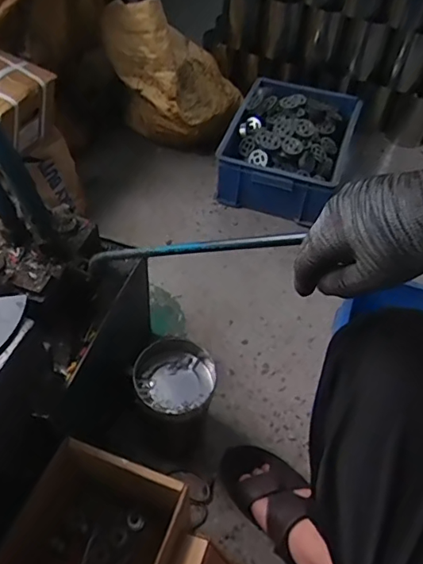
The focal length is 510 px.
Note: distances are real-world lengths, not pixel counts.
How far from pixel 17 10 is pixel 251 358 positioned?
0.90 m

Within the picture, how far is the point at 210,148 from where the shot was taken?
1456 millimetres

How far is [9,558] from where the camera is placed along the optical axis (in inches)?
29.70

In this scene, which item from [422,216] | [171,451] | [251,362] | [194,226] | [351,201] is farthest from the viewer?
[194,226]

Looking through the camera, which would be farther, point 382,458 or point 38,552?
point 38,552

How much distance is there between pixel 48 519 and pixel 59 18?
3.392 feet

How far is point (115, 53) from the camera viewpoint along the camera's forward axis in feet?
4.05

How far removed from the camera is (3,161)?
58.9cm

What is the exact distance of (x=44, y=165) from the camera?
43.95 inches

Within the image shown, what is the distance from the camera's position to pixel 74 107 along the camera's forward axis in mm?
1512

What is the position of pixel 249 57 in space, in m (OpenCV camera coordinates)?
(0.117, -0.692, 1.557)

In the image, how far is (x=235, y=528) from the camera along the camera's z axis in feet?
2.82

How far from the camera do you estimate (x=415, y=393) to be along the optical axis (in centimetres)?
45.7

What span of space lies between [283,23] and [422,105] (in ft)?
1.53

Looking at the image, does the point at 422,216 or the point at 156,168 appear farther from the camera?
the point at 156,168

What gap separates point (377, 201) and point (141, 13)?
0.95m

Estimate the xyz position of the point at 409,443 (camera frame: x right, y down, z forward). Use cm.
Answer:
(16.9, 13.8, 44.6)

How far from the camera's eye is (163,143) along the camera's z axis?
1.42 meters

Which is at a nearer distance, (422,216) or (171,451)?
(422,216)

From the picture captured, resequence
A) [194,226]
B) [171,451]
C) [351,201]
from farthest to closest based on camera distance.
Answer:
[194,226] → [171,451] → [351,201]

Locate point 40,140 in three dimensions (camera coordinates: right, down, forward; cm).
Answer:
(-37.9, -31.6, 111.6)

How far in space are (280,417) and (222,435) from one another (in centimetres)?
12.0

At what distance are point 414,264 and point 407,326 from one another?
12.3 centimetres
